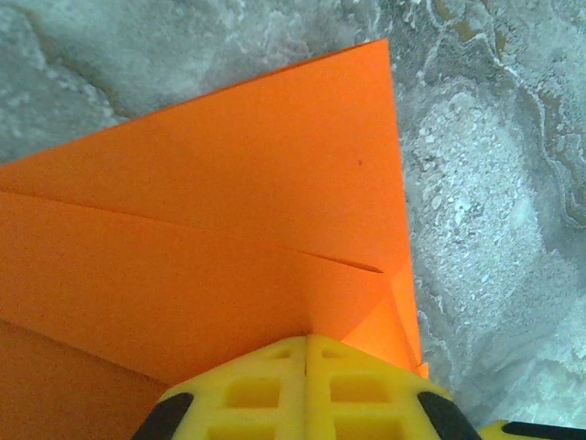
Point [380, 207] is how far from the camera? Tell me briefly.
The estimated depth of point [380, 207] from the camera is 9.1 centimetres.

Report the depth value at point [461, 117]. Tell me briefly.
From the viewpoint of this photo, point [461, 117] is 9.8 centimetres away.

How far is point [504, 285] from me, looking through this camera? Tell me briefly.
The z-distance from the camera to point [504, 285] is 13.8 centimetres.

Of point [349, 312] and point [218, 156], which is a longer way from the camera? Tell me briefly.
Of point [349, 312] and point [218, 156], the one farther from the camera is point [349, 312].

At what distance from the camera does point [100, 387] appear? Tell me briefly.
Measured from the camera, point [100, 387] is 6.9 centimetres away.

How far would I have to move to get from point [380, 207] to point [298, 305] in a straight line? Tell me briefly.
The estimated distance from point [298, 305] to point [380, 207] is 3.2 centimetres.

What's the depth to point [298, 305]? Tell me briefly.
In this image, the depth of point [298, 305] is roughly 8.6 centimetres.

